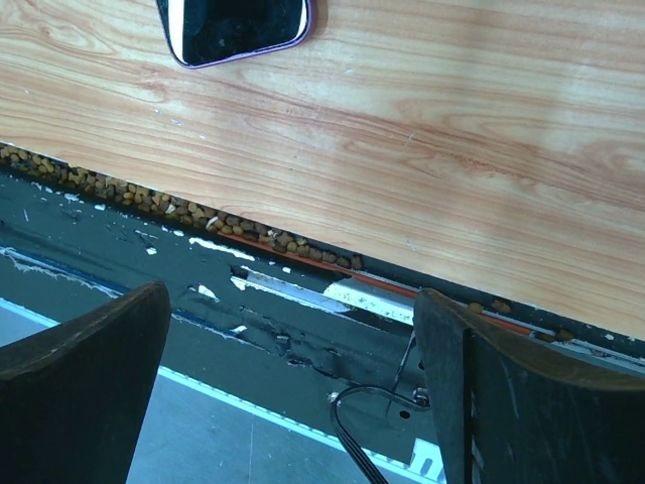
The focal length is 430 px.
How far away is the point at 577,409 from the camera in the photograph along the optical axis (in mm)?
58

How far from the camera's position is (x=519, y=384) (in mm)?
74

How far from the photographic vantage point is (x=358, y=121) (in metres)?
0.194

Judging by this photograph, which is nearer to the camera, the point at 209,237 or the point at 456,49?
the point at 456,49

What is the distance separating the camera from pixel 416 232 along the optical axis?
8.20 inches

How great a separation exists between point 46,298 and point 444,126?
12.36 inches

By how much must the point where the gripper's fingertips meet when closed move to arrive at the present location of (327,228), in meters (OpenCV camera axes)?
(0.013, -0.024, 0.073)

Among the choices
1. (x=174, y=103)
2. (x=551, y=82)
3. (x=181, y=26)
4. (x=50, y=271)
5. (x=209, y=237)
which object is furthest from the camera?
(x=50, y=271)

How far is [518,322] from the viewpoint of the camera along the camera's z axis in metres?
0.224

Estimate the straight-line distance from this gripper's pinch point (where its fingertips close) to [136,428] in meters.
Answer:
0.062

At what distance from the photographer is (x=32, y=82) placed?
24.1 centimetres

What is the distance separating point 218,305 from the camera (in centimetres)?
27.3

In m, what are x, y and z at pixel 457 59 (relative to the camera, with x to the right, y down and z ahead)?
(0.053, -0.072, 0.171)

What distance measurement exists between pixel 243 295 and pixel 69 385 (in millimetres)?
177

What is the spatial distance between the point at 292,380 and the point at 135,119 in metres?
0.183

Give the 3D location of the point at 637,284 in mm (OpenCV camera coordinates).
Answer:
(134, 18, 188)

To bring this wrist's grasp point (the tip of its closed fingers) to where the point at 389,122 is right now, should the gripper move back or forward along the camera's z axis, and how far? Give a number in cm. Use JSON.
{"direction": "forward", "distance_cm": 4.0}

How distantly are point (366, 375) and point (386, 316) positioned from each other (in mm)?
45

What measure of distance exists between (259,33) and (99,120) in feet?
0.384

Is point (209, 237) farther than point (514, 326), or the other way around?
point (209, 237)

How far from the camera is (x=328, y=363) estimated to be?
263 mm

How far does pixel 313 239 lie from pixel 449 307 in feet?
0.388

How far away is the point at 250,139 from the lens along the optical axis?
0.702 feet

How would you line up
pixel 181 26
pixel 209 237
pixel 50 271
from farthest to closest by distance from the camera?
pixel 50 271 → pixel 209 237 → pixel 181 26

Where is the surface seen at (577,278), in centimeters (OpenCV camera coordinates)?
(11.3, 1.6, 19.4)

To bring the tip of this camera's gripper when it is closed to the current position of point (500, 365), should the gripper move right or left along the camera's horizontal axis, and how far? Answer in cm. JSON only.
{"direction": "right", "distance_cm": 4.4}

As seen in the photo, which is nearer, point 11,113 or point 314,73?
point 314,73
